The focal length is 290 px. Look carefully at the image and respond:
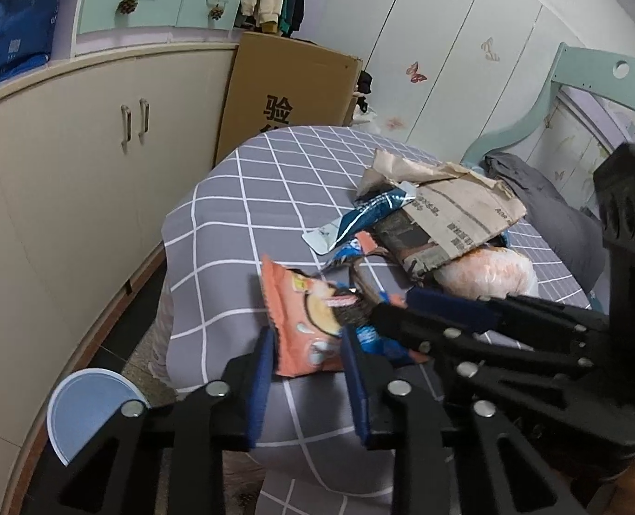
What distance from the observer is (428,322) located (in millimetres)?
110

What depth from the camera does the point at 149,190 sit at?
0.739 meters

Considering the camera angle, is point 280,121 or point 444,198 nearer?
point 444,198

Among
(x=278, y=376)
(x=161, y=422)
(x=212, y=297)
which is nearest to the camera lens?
(x=161, y=422)

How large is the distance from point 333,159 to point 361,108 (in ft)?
4.030

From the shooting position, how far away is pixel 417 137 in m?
1.508

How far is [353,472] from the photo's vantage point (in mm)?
90

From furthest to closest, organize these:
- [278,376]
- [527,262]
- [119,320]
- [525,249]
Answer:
[119,320] → [525,249] → [527,262] → [278,376]

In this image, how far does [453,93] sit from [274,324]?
1703 mm

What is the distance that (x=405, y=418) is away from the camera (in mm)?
63

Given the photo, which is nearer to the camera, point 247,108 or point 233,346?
point 233,346

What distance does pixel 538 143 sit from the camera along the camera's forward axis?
128.2cm

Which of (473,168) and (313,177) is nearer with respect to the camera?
(313,177)

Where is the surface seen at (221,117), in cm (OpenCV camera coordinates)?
(-37.5, -55.7, 98.9)

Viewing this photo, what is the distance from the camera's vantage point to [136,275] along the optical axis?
82.7cm

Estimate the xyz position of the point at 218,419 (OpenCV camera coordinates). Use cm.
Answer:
(-2.6, 4.3, 6.4)

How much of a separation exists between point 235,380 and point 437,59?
1724 mm

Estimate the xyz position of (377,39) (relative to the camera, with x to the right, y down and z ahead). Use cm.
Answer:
(33.6, -117.7, 118.7)

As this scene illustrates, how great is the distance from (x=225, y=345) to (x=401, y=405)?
0.276 ft

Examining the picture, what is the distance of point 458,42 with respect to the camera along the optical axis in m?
1.085

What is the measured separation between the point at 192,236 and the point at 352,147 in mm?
266

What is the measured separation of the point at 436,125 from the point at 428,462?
1744 mm

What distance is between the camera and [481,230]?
167 millimetres
